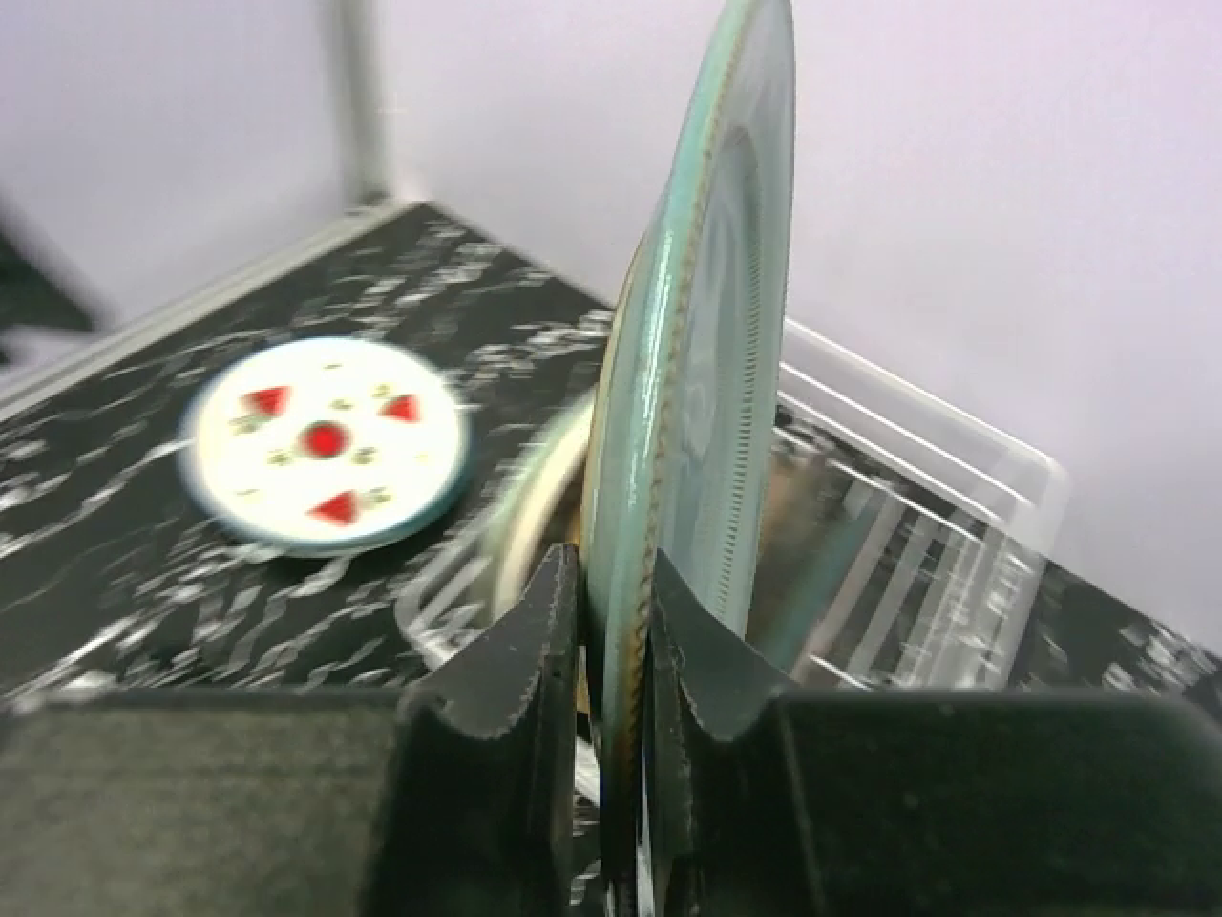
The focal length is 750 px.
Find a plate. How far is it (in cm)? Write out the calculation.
Location: (329, 444)
Opposite edges: (186, 446), (468, 446)
Apparent span = 468 - 186 = 282 px
Real span ≈ 20.8 cm
Distance from the camera = focal length × real span / apparent span = 750 × 20.8 / 282 = 55.3 cm
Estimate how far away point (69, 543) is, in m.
0.527
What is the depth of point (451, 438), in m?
0.606
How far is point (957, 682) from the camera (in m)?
0.569
